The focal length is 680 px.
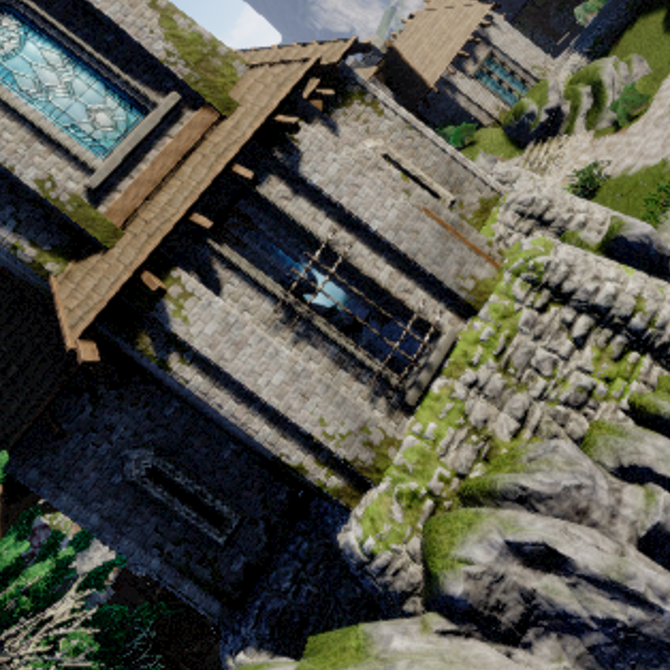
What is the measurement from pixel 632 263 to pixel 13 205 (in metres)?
12.2

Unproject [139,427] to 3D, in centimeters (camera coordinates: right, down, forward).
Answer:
(-407, 180, 1490)

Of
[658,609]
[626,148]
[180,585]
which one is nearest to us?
[658,609]

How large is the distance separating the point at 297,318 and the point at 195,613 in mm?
10460

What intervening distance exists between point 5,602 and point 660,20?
124 feet

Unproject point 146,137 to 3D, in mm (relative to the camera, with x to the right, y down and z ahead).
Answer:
(-3547, -3748, 12407)

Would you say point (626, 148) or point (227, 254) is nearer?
point (227, 254)

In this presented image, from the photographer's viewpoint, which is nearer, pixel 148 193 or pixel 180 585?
pixel 148 193

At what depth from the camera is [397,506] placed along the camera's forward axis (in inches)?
488

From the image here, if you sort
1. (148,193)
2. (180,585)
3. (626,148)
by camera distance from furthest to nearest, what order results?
(626,148)
(180,585)
(148,193)

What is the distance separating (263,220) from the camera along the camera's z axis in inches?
825

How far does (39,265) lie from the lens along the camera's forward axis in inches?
473

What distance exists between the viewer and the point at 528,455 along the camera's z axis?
12.4 meters

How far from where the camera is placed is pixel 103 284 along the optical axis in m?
11.7

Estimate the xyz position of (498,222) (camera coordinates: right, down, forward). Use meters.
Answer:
(4.22, -2.97, 17.32)

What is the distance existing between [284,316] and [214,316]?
1.33 metres

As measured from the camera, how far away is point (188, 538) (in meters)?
15.0

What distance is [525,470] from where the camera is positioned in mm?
12229

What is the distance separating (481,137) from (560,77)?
6992 mm

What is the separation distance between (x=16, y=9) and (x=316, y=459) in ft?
33.1

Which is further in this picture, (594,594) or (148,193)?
(148,193)

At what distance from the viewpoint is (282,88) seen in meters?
12.9

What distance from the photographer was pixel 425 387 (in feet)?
43.6
